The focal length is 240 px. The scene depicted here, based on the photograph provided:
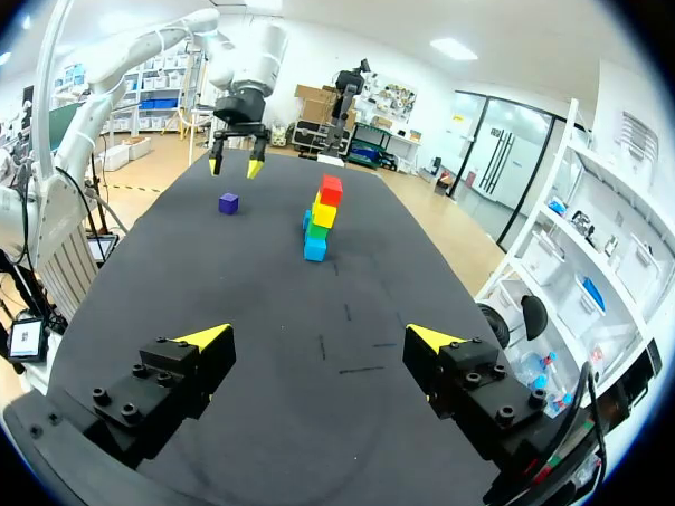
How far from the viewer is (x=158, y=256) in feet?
0.956

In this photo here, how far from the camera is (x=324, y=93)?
329.4cm

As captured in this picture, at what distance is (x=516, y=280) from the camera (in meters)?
1.363

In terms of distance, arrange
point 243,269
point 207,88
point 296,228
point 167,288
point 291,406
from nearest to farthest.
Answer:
point 291,406 → point 167,288 → point 243,269 → point 296,228 → point 207,88

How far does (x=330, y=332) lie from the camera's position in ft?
0.951

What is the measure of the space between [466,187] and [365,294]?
4.390 m

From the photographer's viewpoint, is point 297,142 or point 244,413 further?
point 297,142

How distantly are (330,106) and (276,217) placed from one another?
366.0 centimetres

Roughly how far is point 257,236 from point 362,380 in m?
0.293

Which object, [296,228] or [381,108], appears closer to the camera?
[296,228]

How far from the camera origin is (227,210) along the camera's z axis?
0.427 m

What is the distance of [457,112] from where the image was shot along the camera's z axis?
381.7 centimetres

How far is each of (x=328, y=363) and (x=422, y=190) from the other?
4.101m

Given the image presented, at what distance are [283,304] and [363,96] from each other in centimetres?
455.6

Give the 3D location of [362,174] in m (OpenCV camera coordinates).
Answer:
(0.099, -0.304, 0.885)

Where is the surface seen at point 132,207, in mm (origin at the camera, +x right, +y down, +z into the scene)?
(-1828, -396, 1492)

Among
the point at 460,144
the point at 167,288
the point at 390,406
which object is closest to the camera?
the point at 390,406

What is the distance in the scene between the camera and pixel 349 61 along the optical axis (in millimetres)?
3236

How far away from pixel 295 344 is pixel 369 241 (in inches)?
11.47

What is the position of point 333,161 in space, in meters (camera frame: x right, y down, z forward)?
(-0.039, -1.020, 2.499)

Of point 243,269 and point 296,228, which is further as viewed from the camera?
point 296,228

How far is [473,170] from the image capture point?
143.05 inches

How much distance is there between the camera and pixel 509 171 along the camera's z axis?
2865mm
